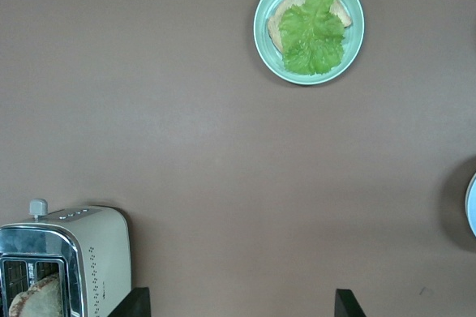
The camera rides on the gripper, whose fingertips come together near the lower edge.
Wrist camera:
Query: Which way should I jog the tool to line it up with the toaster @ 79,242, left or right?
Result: Left.
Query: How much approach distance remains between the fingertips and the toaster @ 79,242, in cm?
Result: 31.3 cm.
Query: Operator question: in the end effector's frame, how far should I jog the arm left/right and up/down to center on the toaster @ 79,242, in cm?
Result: Left: 27.1 cm, down: 4.8 cm.
